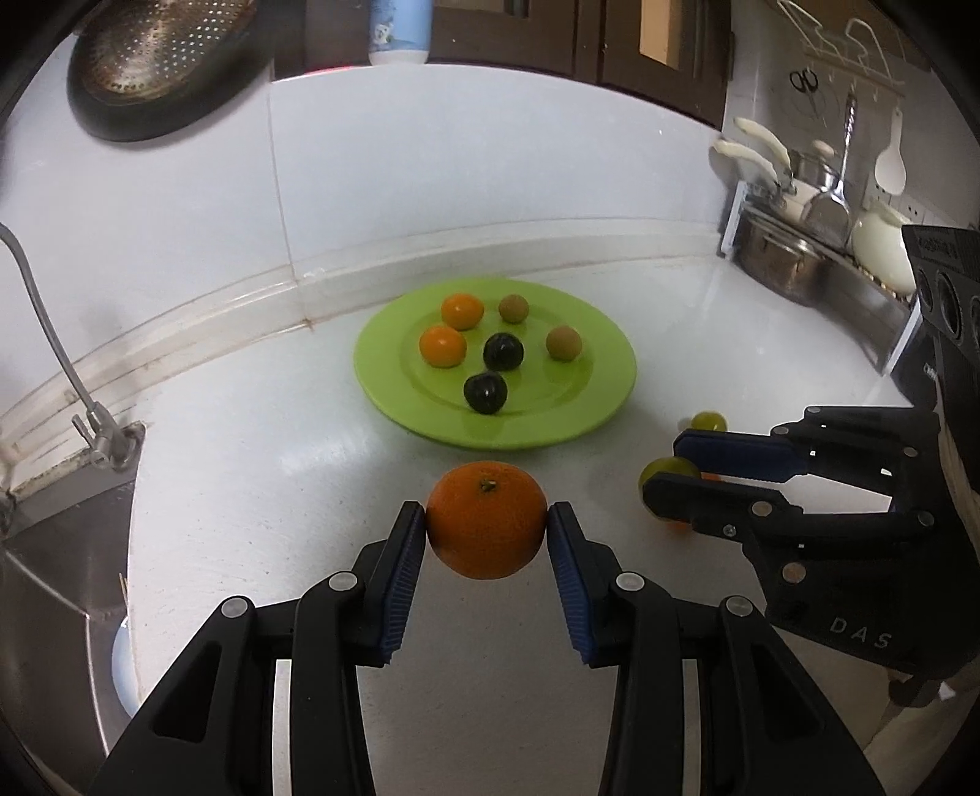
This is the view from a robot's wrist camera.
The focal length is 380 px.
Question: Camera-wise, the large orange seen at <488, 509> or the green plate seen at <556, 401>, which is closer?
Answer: The large orange

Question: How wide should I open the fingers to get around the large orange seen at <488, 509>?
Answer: 3.8 centimetres

